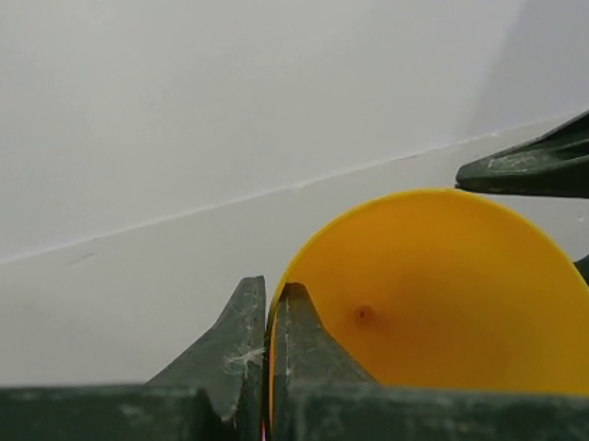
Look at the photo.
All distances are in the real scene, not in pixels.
The distance separating the point at x=492, y=122 and the point at x=179, y=53 is roughly 31.4 cm.
The distance separating the point at x=383, y=287 and the point at x=212, y=357 is roughly 7.5 cm.
The distance separating the point at x=320, y=248 and the point at x=209, y=367 is roughly 5.9 cm.
Comparing the point at x=179, y=53 and the point at x=320, y=248, the smaller distance from the camera belongs to the point at x=320, y=248.
Between the point at x=209, y=367 and the point at x=492, y=122, the one that lies farther from the camera is the point at x=492, y=122.
Relative to the camera, the point at x=383, y=287 sits at a depth of 15.6 cm.
